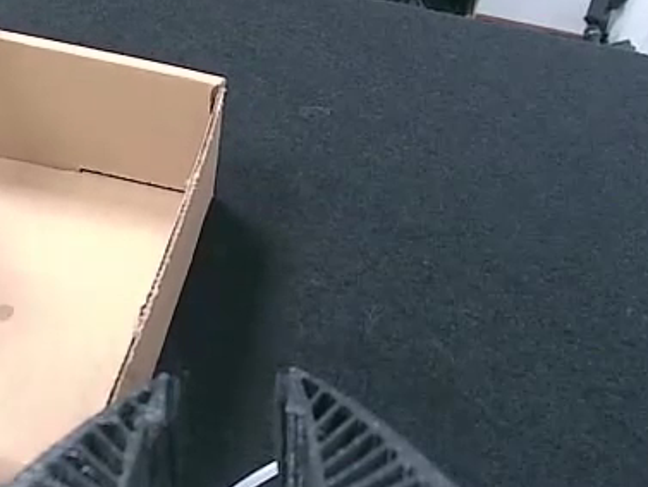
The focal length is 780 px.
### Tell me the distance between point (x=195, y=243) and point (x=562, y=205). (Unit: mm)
182 millimetres.

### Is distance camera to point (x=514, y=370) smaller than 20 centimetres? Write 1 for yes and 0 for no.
0

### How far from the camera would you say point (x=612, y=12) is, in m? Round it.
1.67 metres.

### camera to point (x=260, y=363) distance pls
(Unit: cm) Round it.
29 centimetres.

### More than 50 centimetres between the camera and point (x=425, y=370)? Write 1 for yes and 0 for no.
0

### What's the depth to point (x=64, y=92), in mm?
306 millimetres.

